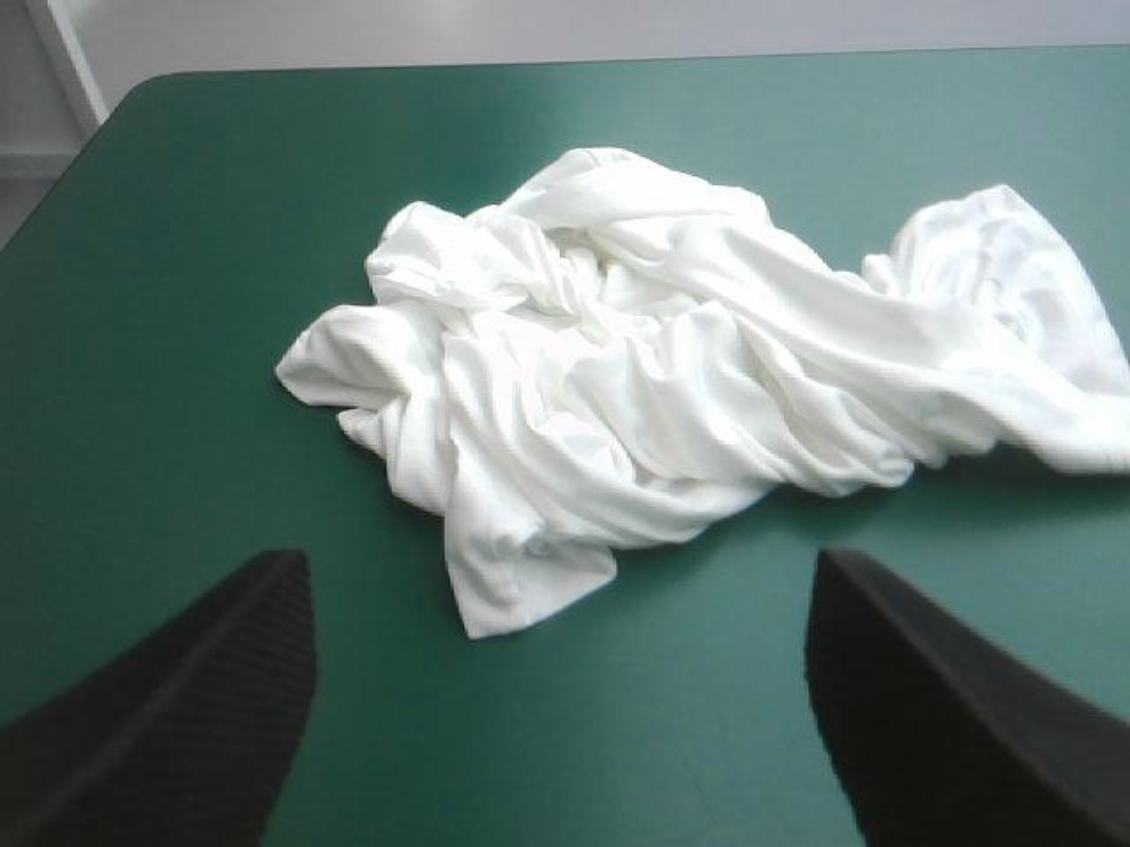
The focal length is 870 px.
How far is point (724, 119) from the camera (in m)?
0.584
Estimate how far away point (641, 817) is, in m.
0.264
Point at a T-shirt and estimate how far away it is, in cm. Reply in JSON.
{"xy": [707, 369], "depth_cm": 34.6}
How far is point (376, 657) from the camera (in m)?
0.303
